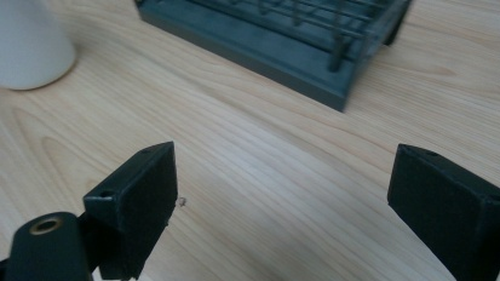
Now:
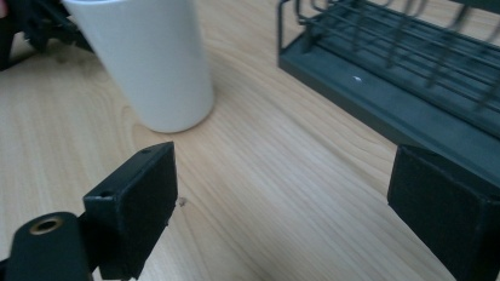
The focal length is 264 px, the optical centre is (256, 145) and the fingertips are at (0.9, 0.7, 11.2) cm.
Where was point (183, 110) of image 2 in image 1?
[41, 65]
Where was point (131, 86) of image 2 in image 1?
out of view
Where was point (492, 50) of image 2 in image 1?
out of view
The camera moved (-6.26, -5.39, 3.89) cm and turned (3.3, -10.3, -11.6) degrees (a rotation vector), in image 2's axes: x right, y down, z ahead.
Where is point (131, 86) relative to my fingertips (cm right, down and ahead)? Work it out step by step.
In image 1: out of view, so can't triangulate
Depth ≈ 17.2 cm
Right of the camera = (x - centre x) × depth / focal length = (131 - 256) × 17.2 / 264 = -8.1 cm
Down from the camera = (y - centre y) × depth / focal length = (86 - 145) × 17.2 / 264 = -3.8 cm
From the fingertips = (right, down, depth) - fingertips = (-8.1, -3.8, 17.2) - (0.9, 0.7, 11.2) = (-9.0, -4.5, 6.0) cm
Is that point where the fingertips would close? no
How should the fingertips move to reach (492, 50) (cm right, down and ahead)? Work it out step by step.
In image 1: out of view, so can't triangulate
Depth ≈ 20.1 cm
Right of the camera = (x - centre x) × depth / focal length = (492 - 256) × 20.1 / 264 = 18.0 cm
Down from the camera = (y - centre y) × depth / focal length = (50 - 145) × 20.1 / 264 = -7.2 cm
From the fingertips = (right, down, depth) - fingertips = (18.0, -7.2, 20.1) - (0.9, 0.7, 11.2) = (17.1, -7.9, 8.9) cm
Is that point where the fingertips would close? no
